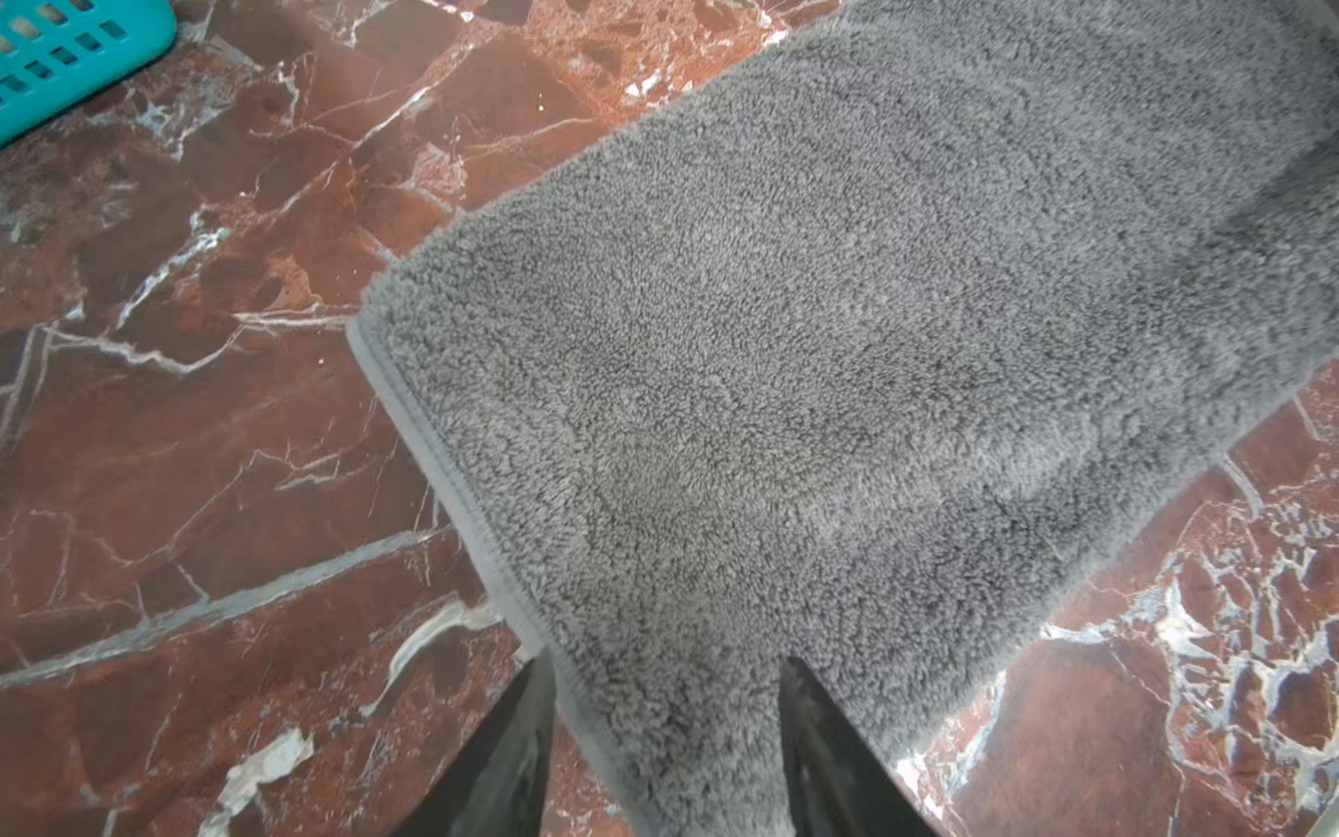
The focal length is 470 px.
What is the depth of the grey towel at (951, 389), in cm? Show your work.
Real size ≈ 19.9 cm
Opposite edges: (755, 56), (1067, 586)
Apparent size = √((1067 - 755)² + (586 - 56)²) = 615 px
Depth = focal length · real size / apparent size = 470 · 19.9 / 615 = 15.2 cm
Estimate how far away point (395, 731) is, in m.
0.162
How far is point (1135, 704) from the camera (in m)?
0.165
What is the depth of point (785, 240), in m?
0.160
